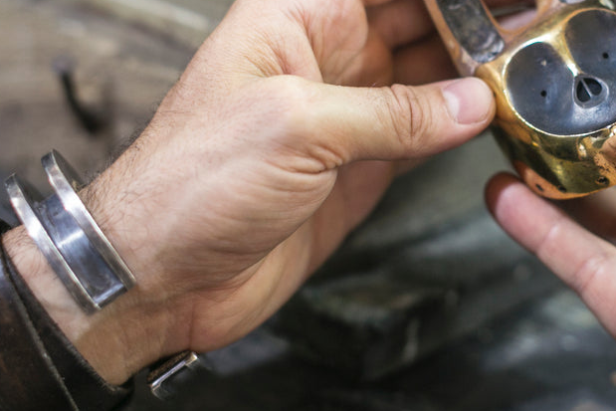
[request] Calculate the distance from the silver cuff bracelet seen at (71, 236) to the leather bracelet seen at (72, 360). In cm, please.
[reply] About 4.2 centimetres.
